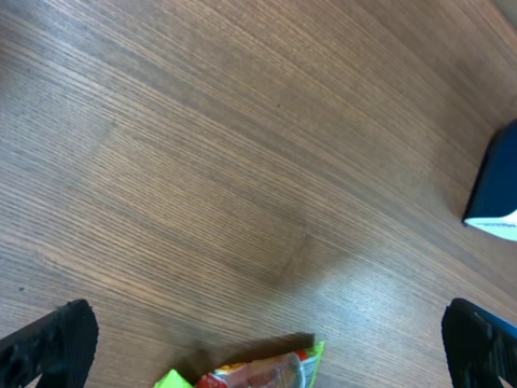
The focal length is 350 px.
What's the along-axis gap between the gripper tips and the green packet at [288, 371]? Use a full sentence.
In the pointing direction, the distance still to close between the jaws and the green packet at [288, 371] is 4.4 inches.
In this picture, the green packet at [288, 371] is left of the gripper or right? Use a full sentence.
Measured against the claw, the green packet at [288, 371] lies right.
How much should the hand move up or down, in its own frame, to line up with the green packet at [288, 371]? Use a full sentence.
For the arm to point straight at the green packet at [288, 371], its up/down shift in the tool frame is 6.7 inches down.
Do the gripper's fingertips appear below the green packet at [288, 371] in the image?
No.
